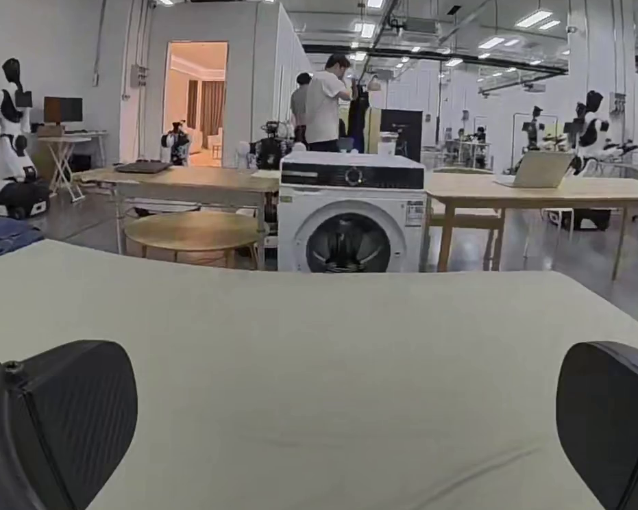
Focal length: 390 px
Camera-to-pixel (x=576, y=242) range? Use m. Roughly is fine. 3.3 m
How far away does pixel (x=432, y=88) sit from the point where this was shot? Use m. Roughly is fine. 7.6 m
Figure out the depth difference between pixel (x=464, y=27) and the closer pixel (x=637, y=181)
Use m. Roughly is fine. 5.3 m
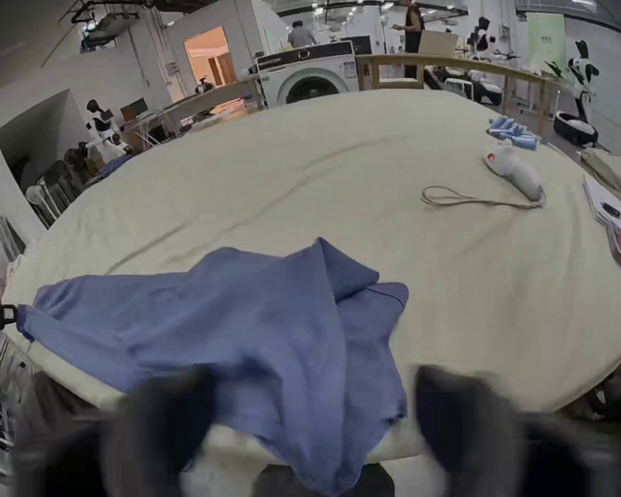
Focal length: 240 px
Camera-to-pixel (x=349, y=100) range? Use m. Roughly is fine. 0.8 m
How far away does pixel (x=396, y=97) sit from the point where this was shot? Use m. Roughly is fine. 0.7 m
